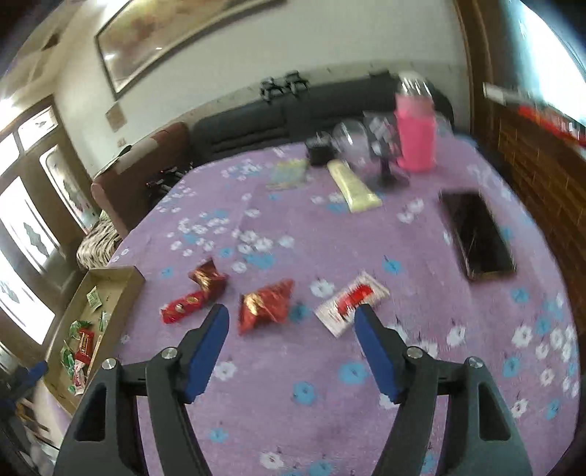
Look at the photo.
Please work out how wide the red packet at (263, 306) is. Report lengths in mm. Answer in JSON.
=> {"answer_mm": 37}
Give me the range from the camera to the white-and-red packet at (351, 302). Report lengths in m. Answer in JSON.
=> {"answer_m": 0.211}
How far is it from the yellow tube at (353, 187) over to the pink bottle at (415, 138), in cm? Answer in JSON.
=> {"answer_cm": 13.8}
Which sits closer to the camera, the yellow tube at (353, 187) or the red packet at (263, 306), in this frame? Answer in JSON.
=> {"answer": "red packet"}
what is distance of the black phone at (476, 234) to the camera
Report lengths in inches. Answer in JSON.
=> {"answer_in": 8.2}
